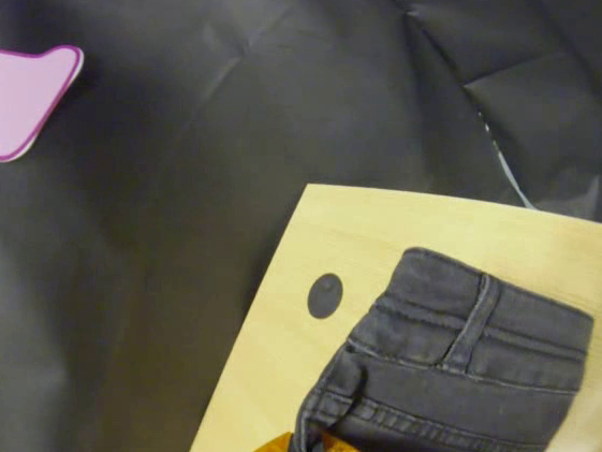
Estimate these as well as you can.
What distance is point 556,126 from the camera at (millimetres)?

Approximately 574 millimetres

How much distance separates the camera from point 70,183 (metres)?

Approximately 0.333 metres

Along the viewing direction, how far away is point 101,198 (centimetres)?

Approximately 36.1 centimetres

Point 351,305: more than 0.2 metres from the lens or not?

Yep

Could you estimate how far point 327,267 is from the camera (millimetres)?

Approximately 413 millimetres

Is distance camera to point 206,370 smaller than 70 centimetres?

Yep

